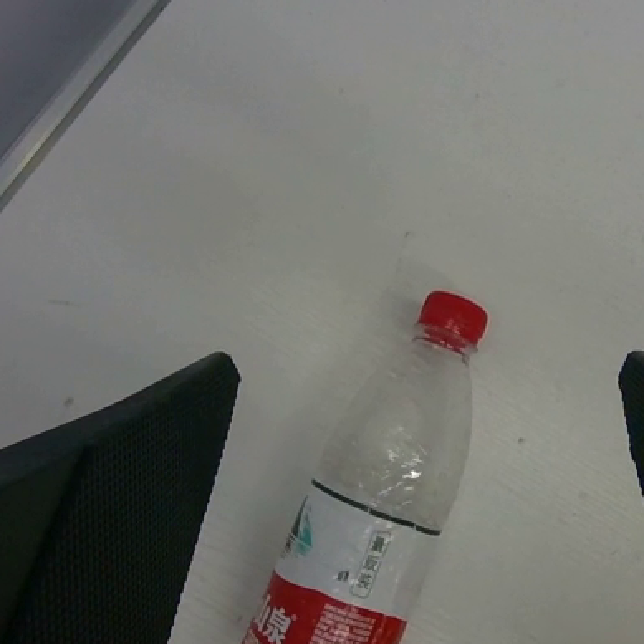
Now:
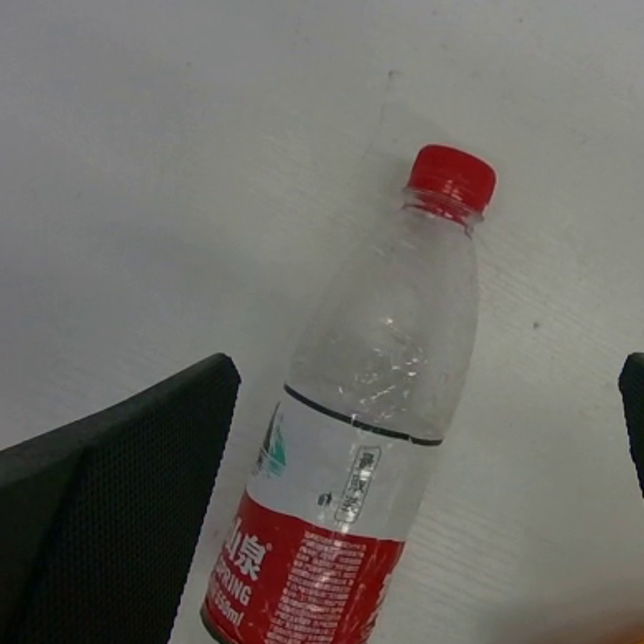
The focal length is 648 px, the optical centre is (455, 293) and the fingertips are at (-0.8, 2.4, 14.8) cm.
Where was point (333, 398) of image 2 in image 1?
[353, 490]
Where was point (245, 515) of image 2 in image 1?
[274, 592]
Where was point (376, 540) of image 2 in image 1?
[383, 615]
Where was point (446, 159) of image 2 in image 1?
[448, 302]
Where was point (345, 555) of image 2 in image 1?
[357, 626]
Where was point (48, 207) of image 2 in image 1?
[129, 331]
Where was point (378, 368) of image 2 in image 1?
[390, 466]
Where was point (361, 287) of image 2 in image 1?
[378, 402]
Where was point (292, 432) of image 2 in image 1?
[318, 519]
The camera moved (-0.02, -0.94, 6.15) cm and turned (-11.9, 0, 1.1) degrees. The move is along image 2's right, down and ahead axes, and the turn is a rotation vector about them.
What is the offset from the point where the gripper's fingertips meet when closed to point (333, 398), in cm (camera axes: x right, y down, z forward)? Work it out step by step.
Match in image 1: (353, 490)
Lens distortion: small
Without the rotation = (353, 490) rotated by (11.9, 0, -1.1) degrees = (359, 352)
Shift in y = 352 - 398 = -46 px
Pixels from centre = 352 - 293 = 59 px
Depth = (focal length × move down - pixels from centre × move ahead) / shift = (648 × (-0.94) - 59 × 6.15) / (-46) = (-609.12 - 362.85) / (-46) = -971.97 / (-46) = 21.1 cm
Right of the camera = (x - centre x) × depth / focal length = (333 - 455) × 21.1 / 648 = -4.0 cm
Down from the camera = (y - centre y) × depth / focal length = (398 - 293) × 21.1 / 648 = 3.4 cm
Offset = (right, down, depth) - fingertips = (-4.0, 3.4, 21.1) - (-0.8, 2.4, 14.8) = (-3.2, 1.0, 6.3) cm
Would closing now pinch that exact spot? no
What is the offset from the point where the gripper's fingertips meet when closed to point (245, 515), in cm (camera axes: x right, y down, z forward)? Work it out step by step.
Match in image 1: (274, 592)
Lens distortion: small
Without the rotation = (274, 592) rotated by (11.9, 0, -1.1) degrees = (291, 444)
Shift in y = 444 - 515 = -71 px
Pixels from centre = 444 - 293 = 151 px
Depth = (focal length × move down - pixels from centre × move ahead) / shift = (648 × (-0.94) - 151 × 6.15) / (-71) = (-609.12 - 928.65) / (-71) = -1537.77 / (-71) = 21.7 cm
Right of the camera = (x - centre x) × depth / focal length = (245 - 455) × 21.7 / 648 = -7.0 cm
Down from the camera = (y - centre y) × depth / focal length = (515 - 293) × 21.7 / 648 = 7.4 cm
Offset = (right, down, depth) - fingertips = (-7.0, 7.4, 21.7) - (-0.8, 2.4, 14.8) = (-6.2, 5.0, 6.9) cm
Would closing now pinch that exact spot? no
